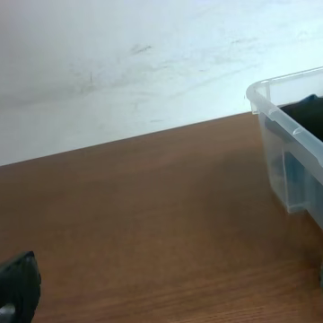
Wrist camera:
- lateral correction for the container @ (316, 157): 9.4 centimeters to the right
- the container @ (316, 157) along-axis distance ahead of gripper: 11.1 centimeters
